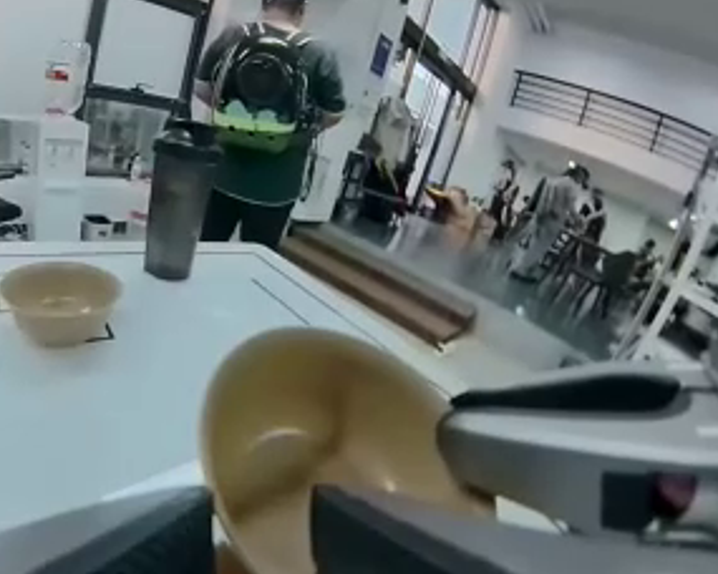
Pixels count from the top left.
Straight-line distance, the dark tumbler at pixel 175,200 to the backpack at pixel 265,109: 1.0 metres.
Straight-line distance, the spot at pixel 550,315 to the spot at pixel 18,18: 4.7 metres.
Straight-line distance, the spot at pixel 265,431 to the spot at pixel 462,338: 2.9 metres.
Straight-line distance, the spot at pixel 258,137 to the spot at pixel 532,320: 2.7 metres.
